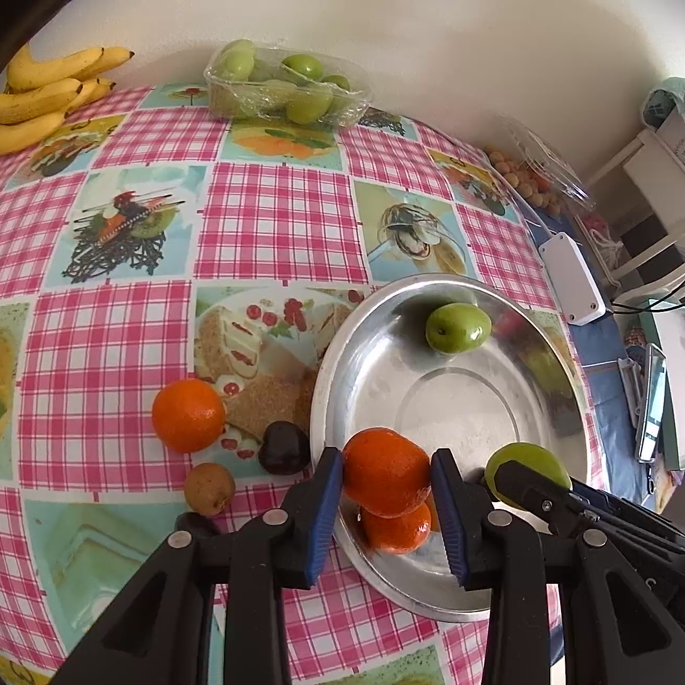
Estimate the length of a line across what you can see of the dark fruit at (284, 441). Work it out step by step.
Real size ≈ 2.8 cm
Endpoints: (284, 420), (284, 476)
Apparent size = 476 - 420 = 56 px
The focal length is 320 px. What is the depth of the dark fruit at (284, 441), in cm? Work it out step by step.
Distance = focal length · real size / apparent size = 320 · 2.8 / 56 = 16.0 cm
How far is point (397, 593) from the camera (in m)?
0.14
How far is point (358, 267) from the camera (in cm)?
23.3
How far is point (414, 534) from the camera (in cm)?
15.2
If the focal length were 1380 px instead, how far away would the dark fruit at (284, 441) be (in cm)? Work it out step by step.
Distance = focal length · real size / apparent size = 1380 · 2.8 / 56 = 69.0 cm
